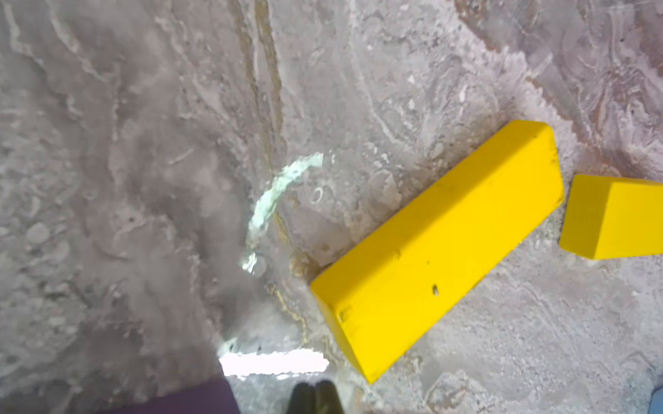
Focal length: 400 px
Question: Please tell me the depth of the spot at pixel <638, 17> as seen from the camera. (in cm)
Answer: approximately 16.7 centimeters

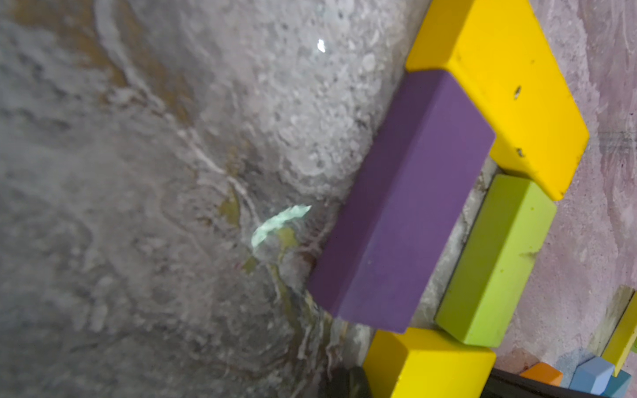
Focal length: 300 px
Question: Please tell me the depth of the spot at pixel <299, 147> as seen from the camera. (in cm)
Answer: approximately 7.0 centimeters

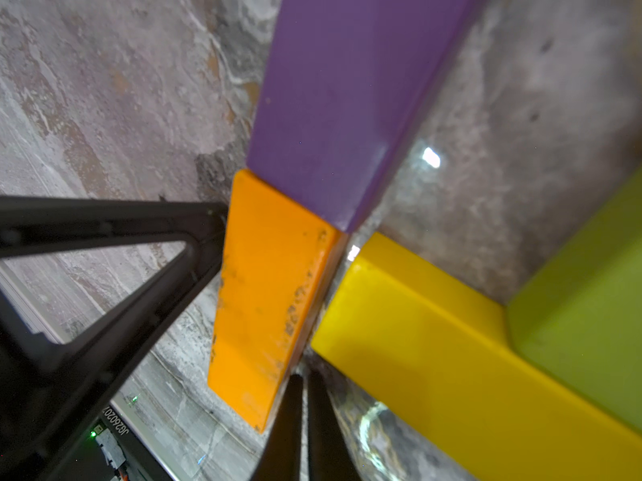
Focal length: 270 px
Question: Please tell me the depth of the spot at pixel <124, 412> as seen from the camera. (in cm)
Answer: approximately 23.5 centimeters

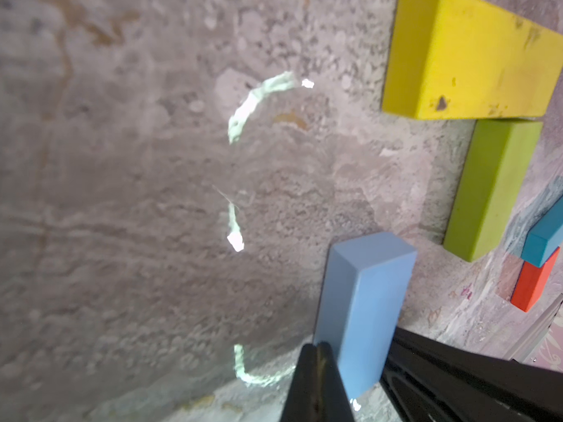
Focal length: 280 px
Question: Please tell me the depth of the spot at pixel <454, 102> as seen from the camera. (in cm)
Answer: approximately 7.2 centimeters

